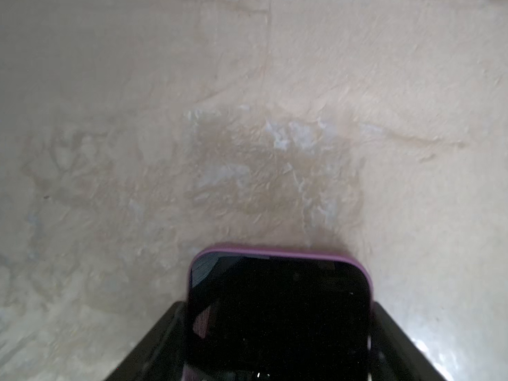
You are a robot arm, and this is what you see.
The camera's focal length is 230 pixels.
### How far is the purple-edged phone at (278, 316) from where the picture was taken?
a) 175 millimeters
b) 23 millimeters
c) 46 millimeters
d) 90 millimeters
d

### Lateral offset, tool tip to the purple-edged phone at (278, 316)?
left: 2 millimeters

